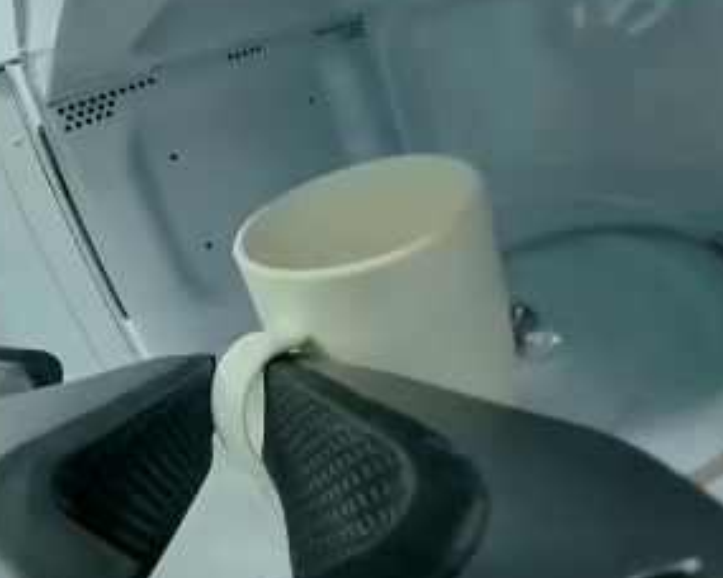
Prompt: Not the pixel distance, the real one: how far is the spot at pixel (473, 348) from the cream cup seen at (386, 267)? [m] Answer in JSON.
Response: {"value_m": 0.040}

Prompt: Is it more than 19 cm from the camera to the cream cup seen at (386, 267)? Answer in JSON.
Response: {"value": false}

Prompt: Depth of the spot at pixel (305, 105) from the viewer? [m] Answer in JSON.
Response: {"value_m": 0.269}

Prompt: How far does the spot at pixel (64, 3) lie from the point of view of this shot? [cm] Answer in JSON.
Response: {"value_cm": 4.6}

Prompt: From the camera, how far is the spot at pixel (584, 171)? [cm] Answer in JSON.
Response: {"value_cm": 24.5}

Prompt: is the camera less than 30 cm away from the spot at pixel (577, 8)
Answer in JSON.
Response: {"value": true}

